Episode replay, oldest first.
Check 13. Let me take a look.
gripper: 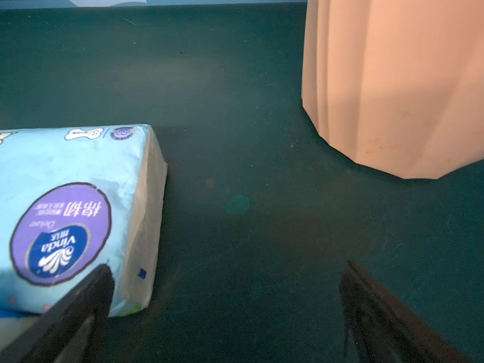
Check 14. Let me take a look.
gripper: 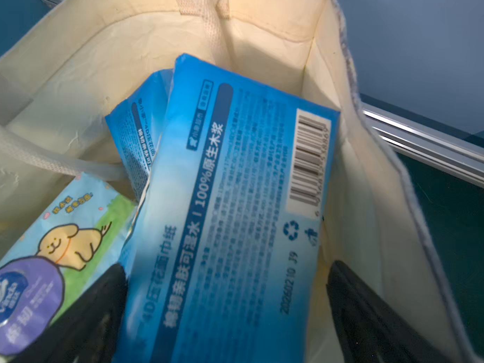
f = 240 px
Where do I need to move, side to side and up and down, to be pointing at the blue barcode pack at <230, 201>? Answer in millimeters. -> 4 mm right, 27 mm up
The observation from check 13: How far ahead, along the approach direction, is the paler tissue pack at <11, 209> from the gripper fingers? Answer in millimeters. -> 35 mm
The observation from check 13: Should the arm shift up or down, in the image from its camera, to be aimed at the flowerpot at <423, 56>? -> Up
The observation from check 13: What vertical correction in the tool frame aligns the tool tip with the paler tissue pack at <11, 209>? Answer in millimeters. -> 6 mm up
